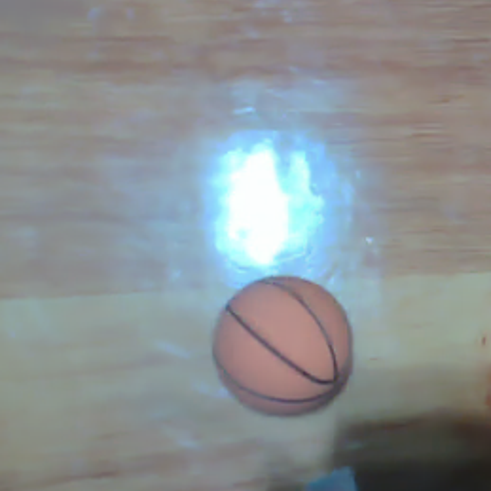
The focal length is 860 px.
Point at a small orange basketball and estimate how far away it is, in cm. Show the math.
Location: (285, 338)
Edge pixels: (282, 277), (282, 414)
Apparent size = 414 - 277 = 137 px
Real size: about 6.4 cm
Depth = focal length * real size / apparent size = 860 * 6.4 / 137 = 40.2 cm
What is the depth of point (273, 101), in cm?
40.3
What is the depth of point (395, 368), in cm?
40.4
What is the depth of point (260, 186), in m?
0.40
